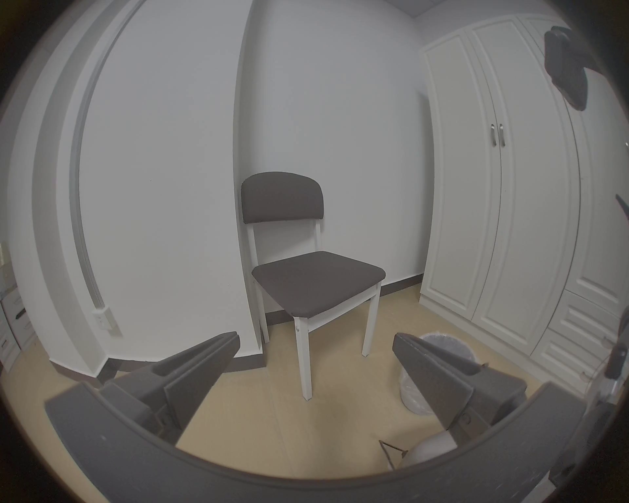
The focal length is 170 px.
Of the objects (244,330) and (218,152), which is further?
(244,330)

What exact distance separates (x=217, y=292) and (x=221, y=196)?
310 millimetres

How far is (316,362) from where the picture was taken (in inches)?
26.71

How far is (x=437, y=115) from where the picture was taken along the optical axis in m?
0.683

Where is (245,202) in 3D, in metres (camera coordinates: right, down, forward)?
(-0.255, -0.183, 0.590)

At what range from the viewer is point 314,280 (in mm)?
518

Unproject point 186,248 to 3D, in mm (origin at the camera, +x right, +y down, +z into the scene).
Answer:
(-392, -10, 444)

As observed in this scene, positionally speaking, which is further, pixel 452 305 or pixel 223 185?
pixel 452 305

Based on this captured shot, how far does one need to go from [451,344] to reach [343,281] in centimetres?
47.6

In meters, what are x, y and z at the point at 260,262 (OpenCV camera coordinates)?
(-0.264, 0.053, 0.808)

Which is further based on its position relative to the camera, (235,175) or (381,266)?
(381,266)

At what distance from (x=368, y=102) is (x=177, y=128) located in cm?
100.8

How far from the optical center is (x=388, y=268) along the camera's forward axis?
3.830ft

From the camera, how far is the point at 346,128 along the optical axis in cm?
78.9

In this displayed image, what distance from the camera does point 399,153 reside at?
0.948m

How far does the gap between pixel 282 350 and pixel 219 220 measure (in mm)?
658

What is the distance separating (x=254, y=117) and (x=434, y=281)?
1361mm

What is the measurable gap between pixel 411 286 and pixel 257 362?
1.305 m

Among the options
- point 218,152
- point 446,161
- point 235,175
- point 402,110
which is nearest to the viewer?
point 218,152

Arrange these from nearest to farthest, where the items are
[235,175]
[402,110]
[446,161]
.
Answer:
[235,175] → [446,161] → [402,110]

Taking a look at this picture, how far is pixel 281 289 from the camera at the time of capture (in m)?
0.461

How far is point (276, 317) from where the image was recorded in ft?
3.050

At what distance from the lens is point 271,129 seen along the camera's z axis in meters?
0.671
